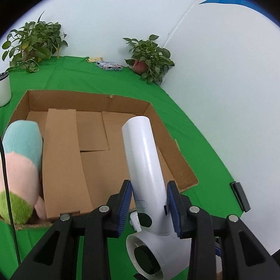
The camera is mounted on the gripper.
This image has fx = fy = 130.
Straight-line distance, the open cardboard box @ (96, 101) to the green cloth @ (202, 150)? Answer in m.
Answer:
approx 0.525 m
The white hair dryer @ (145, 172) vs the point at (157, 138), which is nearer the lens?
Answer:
The white hair dryer @ (145, 172), I think.
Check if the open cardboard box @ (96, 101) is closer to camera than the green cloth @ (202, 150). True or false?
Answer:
True.
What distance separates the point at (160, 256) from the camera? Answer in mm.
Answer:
About 61 mm.
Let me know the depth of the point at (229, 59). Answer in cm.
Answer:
The depth is 55.4 cm.
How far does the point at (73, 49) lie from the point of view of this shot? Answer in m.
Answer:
Around 0.801 m.
